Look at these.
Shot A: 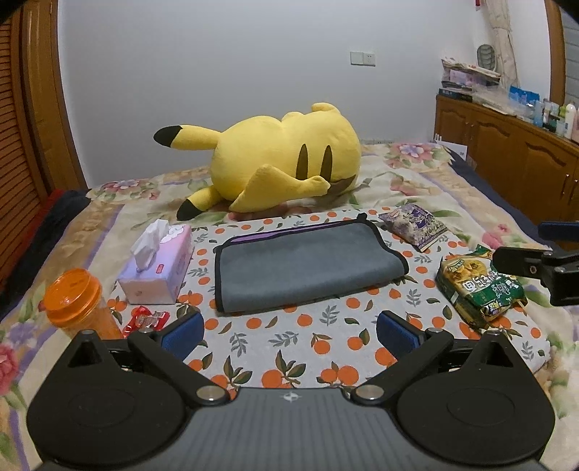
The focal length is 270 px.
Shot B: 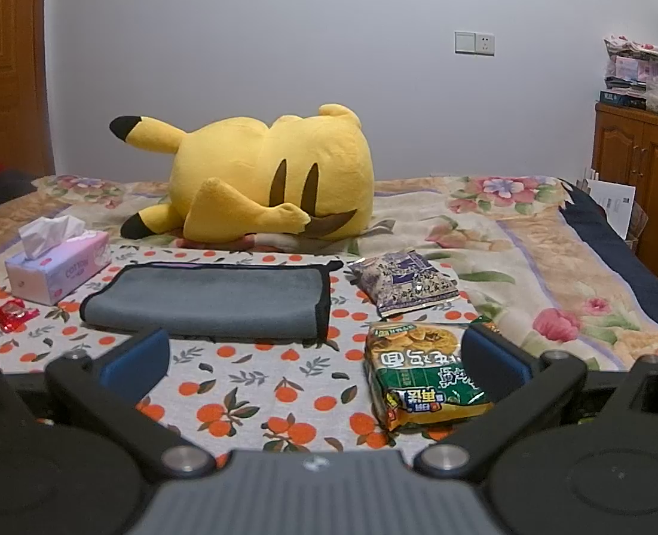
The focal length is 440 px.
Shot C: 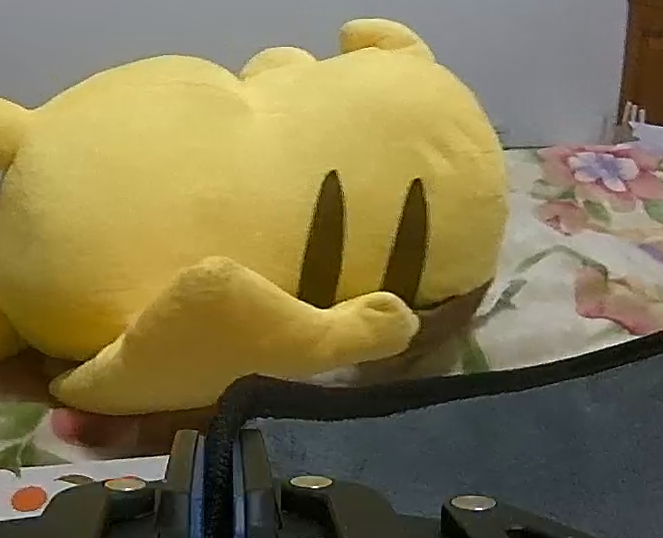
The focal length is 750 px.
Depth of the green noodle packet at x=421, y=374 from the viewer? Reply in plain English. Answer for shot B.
The green noodle packet at x=421, y=374 sits about 14.7 inches away.
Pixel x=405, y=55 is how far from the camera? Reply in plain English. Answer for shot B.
Close to 64.0 inches.
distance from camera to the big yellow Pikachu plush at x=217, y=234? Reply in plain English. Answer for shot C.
That's 18.1 inches.
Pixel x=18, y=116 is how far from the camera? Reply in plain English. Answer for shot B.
It's 61.1 inches away.
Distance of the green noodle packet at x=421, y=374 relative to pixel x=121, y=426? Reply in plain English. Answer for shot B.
Just about 13.3 inches.
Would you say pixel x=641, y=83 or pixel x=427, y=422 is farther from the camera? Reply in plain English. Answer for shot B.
pixel x=641, y=83
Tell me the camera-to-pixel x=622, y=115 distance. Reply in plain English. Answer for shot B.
It's about 55.5 inches away.
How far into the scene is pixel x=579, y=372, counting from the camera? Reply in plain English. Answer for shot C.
About 9.6 inches from the camera.
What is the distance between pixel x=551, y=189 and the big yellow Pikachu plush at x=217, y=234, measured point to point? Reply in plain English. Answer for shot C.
Close to 22.4 inches.
